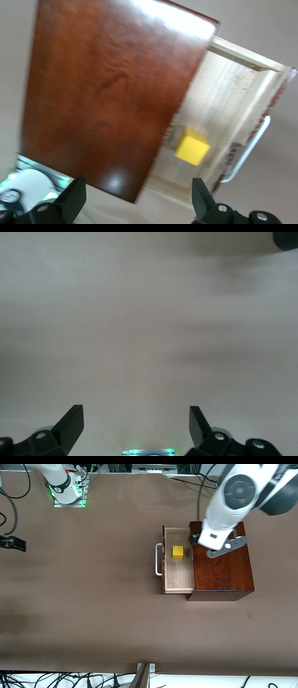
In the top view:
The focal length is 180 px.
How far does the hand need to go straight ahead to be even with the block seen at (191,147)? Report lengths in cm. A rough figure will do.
About 18 centimetres.
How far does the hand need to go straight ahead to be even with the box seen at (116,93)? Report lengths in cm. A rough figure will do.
About 13 centimetres.
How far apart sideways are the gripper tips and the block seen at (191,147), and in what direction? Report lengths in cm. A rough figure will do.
9 centimetres right, more or less.
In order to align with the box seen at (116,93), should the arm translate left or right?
Going by the photo, left.
